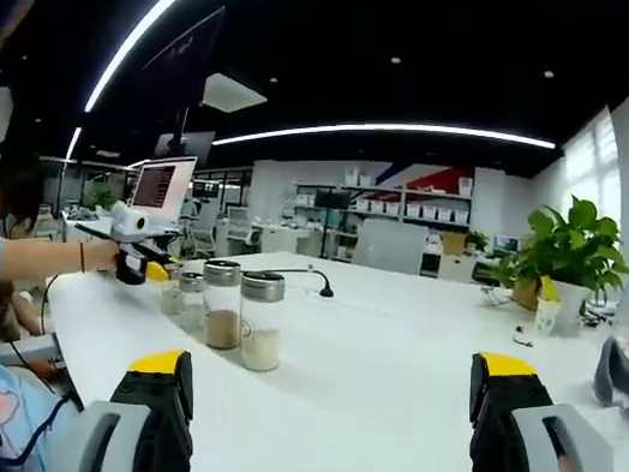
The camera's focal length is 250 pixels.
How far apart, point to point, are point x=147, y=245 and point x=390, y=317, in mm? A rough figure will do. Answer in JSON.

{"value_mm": 555}

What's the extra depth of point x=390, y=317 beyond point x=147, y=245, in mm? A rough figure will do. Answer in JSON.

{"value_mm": 82}

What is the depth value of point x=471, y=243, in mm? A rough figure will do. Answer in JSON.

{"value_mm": 2683}

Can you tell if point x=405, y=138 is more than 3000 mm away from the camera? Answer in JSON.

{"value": true}

